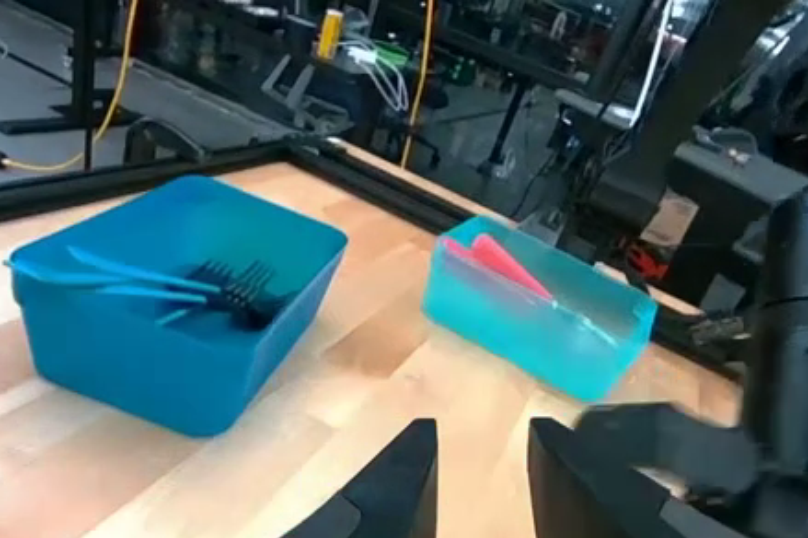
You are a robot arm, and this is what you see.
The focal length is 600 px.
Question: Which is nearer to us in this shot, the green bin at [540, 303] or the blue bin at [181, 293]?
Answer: the blue bin

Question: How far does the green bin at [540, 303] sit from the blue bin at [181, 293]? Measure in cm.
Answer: roughly 25.8 centimetres

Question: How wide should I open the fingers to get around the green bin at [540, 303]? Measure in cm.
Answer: roughly 17.8 centimetres

